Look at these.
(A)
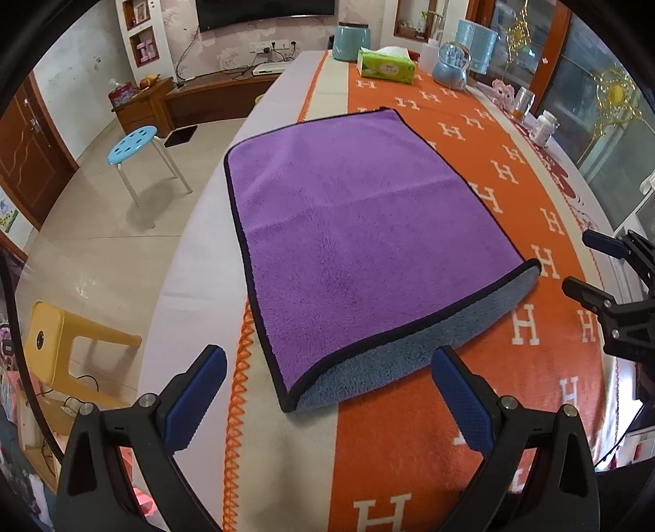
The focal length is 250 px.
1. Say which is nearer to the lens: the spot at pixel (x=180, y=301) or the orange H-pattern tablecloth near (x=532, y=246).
the spot at pixel (x=180, y=301)
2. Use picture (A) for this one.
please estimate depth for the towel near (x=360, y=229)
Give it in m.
0.235 metres
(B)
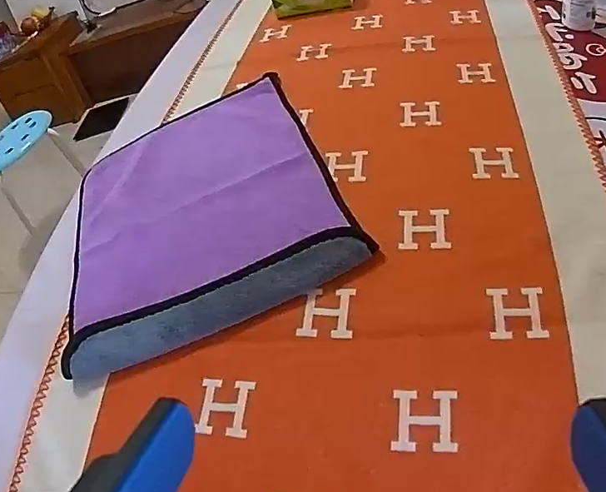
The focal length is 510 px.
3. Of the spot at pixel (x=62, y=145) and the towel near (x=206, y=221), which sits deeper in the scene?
the spot at pixel (x=62, y=145)
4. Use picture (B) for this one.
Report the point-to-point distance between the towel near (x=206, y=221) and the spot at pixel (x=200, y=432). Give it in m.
0.218 metres
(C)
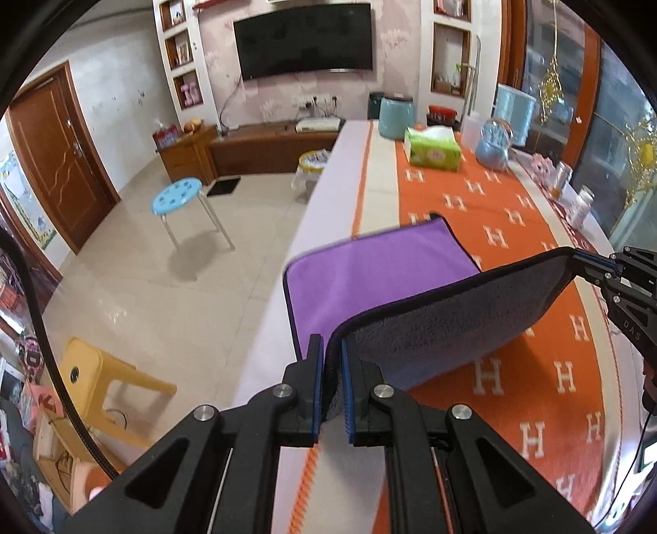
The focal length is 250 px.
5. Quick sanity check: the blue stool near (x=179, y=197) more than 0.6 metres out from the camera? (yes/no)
yes
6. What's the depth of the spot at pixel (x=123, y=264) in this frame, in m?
1.507 metres
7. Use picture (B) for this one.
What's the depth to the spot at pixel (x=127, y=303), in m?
0.460 metres
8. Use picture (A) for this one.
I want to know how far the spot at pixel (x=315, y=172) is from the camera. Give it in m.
0.269 metres
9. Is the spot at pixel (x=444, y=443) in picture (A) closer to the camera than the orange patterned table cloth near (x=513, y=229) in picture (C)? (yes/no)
yes
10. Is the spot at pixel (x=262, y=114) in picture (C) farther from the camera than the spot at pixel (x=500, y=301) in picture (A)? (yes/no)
yes
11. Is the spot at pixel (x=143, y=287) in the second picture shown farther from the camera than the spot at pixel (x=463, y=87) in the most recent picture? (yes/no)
no
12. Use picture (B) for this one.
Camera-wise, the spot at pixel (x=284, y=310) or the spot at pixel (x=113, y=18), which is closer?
the spot at pixel (x=284, y=310)
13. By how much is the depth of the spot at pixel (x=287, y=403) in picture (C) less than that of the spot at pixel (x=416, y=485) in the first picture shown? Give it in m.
0.064 metres
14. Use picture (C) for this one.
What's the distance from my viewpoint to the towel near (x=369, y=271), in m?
0.347 metres
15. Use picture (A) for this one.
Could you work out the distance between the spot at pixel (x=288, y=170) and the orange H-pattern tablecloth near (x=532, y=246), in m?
0.325 metres
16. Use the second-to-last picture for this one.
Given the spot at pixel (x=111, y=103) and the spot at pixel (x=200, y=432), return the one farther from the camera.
the spot at pixel (x=111, y=103)
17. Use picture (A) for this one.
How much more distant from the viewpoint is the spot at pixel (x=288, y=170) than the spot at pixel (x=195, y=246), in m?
0.039 metres
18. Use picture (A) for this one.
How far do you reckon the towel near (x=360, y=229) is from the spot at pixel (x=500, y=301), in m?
0.150 metres
